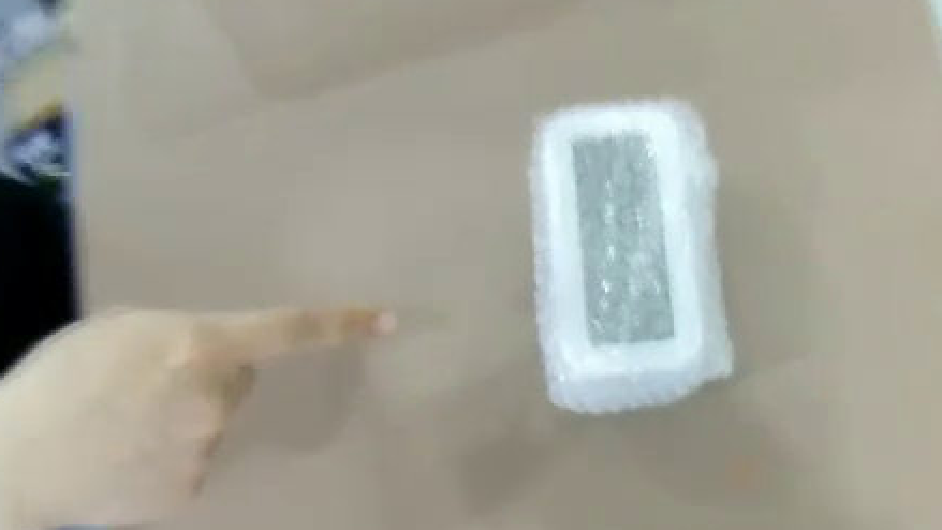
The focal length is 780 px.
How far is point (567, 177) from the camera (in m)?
0.377
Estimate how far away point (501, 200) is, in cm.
44.0
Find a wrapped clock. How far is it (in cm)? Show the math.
Pixel: (629, 249)
Opposite edges: (613, 106), (642, 407)
Span in the image = √((642 - 613)² + (407 - 106)²) = 302 px
Physical span ≈ 15.3 cm
Depth = focal length · physical span / span in the image = 780 · 15.3 / 302 = 39.5 cm
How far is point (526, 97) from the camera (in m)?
0.437
